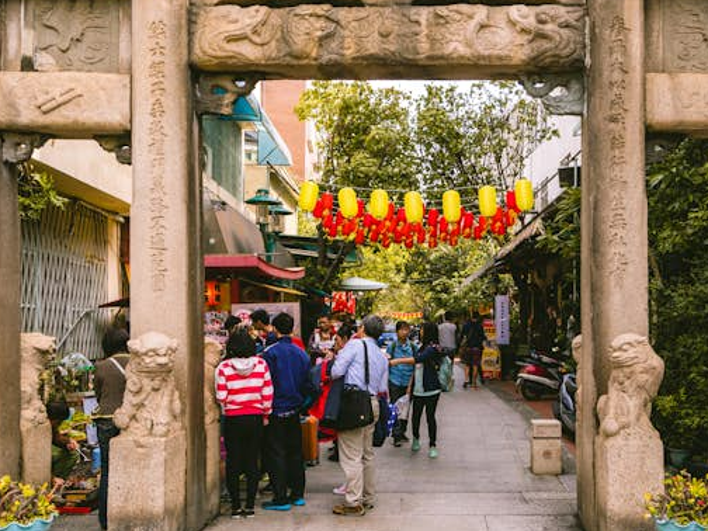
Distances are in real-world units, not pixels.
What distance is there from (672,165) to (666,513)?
860 cm

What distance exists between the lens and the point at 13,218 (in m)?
8.82

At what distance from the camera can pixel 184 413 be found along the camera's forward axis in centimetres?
834

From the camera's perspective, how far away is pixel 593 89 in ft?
26.7

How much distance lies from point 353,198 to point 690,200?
22.3 ft

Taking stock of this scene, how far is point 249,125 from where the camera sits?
28.5 metres

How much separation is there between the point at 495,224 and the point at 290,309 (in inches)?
230

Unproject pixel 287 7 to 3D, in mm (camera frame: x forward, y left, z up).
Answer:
(8478, 624, 2417)

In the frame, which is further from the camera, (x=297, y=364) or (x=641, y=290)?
(x=297, y=364)

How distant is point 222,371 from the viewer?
9106 mm

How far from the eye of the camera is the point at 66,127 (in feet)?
27.8

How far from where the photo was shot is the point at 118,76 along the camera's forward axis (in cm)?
842

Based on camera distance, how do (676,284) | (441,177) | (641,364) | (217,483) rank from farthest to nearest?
(441,177)
(676,284)
(217,483)
(641,364)

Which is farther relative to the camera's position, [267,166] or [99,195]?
[267,166]

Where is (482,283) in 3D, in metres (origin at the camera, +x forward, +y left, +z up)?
(36.40, -5.14, -0.69)

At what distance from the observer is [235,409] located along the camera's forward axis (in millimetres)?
9176

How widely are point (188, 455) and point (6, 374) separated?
6.23 feet

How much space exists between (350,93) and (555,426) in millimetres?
18001

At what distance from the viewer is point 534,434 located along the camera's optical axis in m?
11.6

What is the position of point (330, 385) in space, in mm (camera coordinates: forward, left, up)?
(9474, 235, -1228)

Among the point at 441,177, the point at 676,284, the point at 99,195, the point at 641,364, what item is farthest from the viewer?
the point at 441,177

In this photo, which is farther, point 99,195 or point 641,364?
point 99,195

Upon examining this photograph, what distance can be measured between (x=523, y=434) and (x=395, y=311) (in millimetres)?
52398
